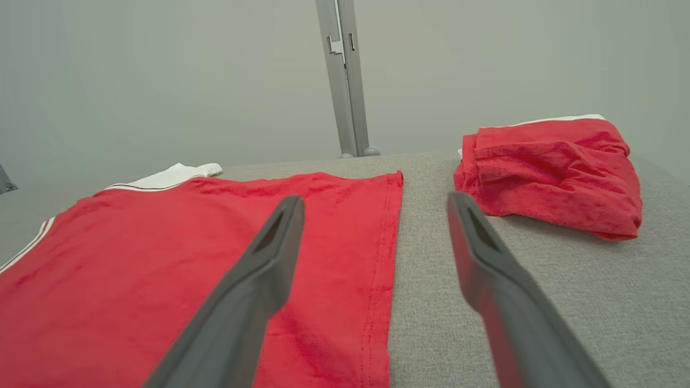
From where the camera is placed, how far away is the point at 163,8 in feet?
2.377

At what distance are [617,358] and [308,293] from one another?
208 millimetres

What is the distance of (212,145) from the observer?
0.867m

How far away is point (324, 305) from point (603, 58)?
76.8cm

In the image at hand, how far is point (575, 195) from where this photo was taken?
0.943ft

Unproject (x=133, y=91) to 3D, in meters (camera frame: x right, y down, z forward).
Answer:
(-0.480, -0.235, 0.823)

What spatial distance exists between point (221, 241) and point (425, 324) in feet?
0.698

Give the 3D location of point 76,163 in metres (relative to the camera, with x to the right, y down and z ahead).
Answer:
(-0.690, -0.079, 0.942)

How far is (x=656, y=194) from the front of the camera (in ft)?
1.157

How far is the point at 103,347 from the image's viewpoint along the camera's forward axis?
27.5cm

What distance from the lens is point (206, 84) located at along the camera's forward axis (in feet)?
2.608

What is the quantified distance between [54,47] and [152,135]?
0.276 m

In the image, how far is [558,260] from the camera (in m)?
0.285

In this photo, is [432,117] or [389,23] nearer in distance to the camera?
[389,23]

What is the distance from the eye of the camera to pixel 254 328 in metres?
0.074

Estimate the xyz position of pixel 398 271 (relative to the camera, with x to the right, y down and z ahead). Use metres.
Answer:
(0.045, 0.063, 0.298)

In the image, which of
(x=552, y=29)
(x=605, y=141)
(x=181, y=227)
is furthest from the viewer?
(x=552, y=29)

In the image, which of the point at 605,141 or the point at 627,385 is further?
the point at 605,141

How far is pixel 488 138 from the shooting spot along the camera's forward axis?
38.9cm

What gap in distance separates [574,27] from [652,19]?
0.150m

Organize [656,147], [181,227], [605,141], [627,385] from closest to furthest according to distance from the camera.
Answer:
[627,385] → [605,141] → [181,227] → [656,147]

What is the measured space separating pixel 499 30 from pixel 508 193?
50.4 centimetres

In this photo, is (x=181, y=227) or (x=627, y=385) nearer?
(x=627, y=385)
